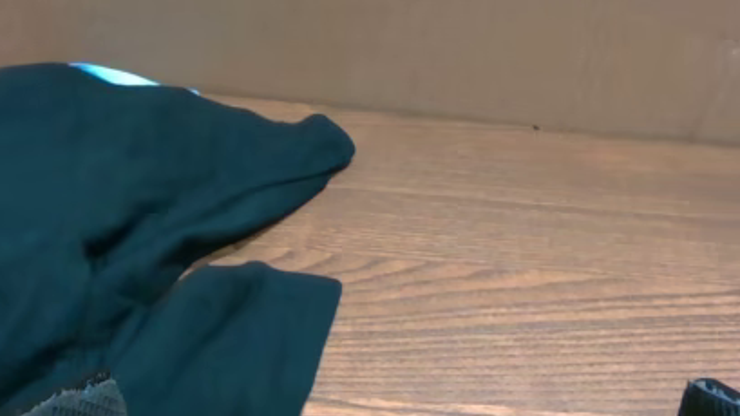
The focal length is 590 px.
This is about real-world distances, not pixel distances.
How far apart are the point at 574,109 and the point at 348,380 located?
420 mm

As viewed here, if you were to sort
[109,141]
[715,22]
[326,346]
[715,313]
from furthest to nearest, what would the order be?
[715,22] > [109,141] > [715,313] > [326,346]

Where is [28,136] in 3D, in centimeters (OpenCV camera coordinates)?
(-26.1, -5.5, 46.0)

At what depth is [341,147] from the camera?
0.502 meters

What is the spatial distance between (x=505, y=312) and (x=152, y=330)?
20.6cm

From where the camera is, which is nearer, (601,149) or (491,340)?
(491,340)

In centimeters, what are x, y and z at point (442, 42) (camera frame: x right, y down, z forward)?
(7.2, -16.2, 56.9)

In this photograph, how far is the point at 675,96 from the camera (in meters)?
0.594

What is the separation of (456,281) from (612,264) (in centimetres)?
12.3

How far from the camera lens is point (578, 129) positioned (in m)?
0.623

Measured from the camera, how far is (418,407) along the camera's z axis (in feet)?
0.988

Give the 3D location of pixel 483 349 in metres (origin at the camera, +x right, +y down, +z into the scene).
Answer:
(0.066, 0.082, 0.339)

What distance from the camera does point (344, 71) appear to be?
595mm

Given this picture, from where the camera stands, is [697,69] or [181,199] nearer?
[181,199]

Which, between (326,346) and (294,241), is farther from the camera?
(294,241)

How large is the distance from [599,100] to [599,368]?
0.354 metres

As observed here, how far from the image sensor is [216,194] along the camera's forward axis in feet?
1.403

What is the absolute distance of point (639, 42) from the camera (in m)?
0.559

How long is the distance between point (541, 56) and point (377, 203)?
0.807 ft

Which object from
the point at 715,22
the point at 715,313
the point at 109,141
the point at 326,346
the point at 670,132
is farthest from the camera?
the point at 670,132

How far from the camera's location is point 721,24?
0.544m

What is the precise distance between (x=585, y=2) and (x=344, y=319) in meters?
0.385

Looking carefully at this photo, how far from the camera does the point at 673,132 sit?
2.034 ft
